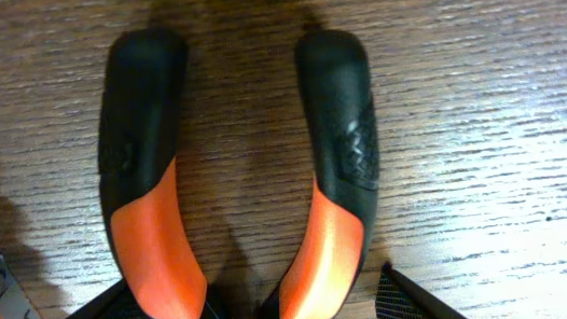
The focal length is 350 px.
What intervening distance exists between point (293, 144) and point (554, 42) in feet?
0.177

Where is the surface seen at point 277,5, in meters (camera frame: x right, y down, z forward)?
(-0.001, -0.028, 0.064)

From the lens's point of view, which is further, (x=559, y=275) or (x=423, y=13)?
(x=559, y=275)

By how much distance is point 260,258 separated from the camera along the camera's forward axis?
9.2 centimetres

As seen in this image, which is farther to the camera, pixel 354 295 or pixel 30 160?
pixel 354 295

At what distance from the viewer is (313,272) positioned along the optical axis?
7.0cm

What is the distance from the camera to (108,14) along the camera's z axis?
0.205ft

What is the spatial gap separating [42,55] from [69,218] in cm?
3.9

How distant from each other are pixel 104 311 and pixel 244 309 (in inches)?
1.70

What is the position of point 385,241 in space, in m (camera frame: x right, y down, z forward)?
(0.026, 0.021, 0.091)

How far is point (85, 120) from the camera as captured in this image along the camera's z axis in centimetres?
7.2

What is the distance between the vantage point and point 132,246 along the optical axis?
6.5 centimetres

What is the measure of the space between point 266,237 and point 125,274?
1.34 inches

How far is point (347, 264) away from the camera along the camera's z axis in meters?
0.069

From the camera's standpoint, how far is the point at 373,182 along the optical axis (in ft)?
0.206

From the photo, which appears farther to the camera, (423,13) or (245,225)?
(245,225)

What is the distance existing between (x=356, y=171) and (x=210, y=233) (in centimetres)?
4.4

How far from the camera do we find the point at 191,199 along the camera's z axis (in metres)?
0.082

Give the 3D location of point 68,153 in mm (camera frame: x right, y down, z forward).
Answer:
(-48, -1, 75)

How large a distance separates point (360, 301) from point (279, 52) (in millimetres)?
74

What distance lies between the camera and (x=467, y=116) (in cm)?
7.6
